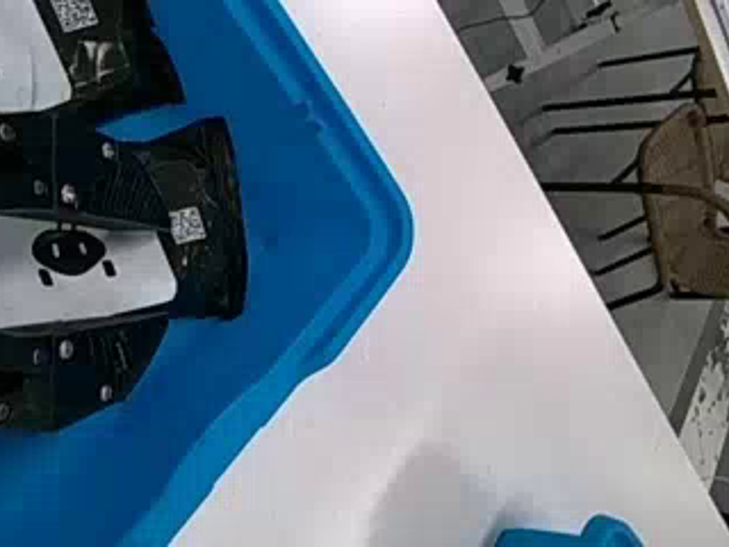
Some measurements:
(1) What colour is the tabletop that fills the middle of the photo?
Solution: The tabletop is white.
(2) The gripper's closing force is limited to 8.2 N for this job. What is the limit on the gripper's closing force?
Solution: The closing force is limited to 8.2 N.
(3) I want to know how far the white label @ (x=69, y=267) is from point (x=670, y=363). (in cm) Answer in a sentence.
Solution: Measured point to point, the white label @ (x=69, y=267) and point (x=670, y=363) are 255.8 cm apart.
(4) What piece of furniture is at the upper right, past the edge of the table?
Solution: A woven chair with thin black legs.
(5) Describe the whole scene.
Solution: Black gripper parts with small printed code stickers reach in from the left over a blue tray-like object on a white table. Another blue object is partly visible at the bottom edge. A woven chair stands on a grey floor beyond the table.
